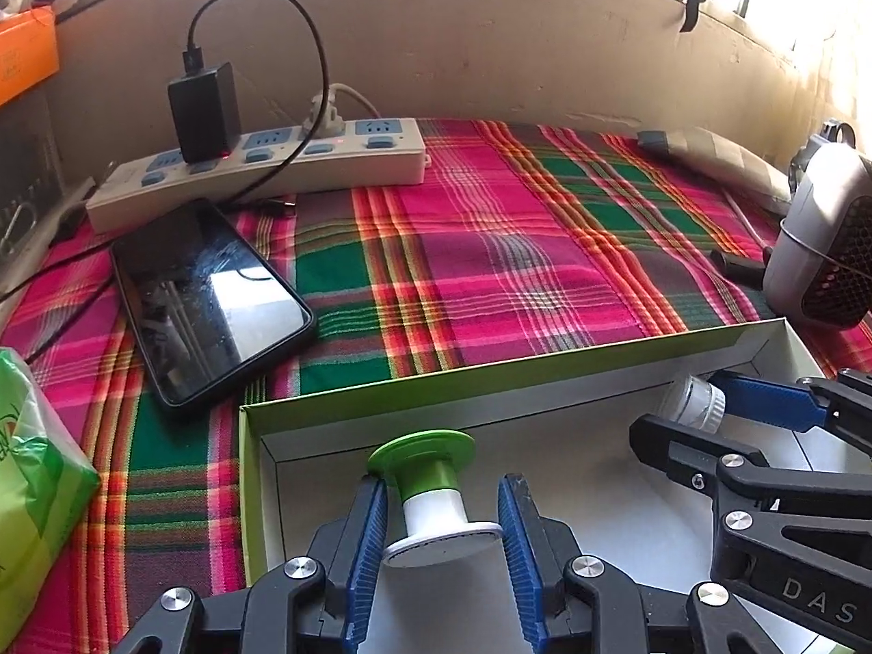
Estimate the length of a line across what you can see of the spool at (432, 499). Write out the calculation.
Real size ≈ 3.7 cm
Edges: (419, 432), (445, 561)
Size in pixels = √((445 - 419)² + (561 - 432)²) = 132 px
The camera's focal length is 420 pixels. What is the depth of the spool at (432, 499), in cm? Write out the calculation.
Distance from the camera = focal length · real size / size in pixels = 420 · 3.7 / 132 = 11.8 cm
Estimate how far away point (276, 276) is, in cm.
18.2
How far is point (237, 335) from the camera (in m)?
0.161
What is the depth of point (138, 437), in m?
0.137
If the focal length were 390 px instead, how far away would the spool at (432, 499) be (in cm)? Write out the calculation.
Distance from the camera = focal length · real size / size in pixels = 390 · 3.7 / 132 = 10.9 cm
